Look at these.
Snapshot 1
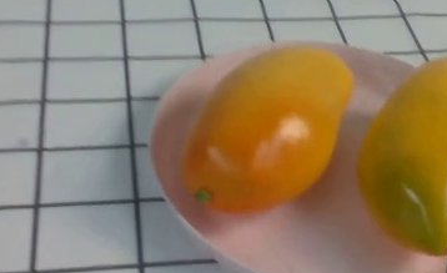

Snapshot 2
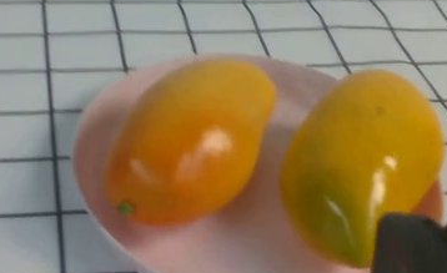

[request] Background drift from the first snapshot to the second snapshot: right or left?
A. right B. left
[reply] B.
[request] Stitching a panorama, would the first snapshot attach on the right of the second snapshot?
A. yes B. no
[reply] B.
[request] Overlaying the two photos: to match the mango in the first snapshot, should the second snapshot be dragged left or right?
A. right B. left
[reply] A.
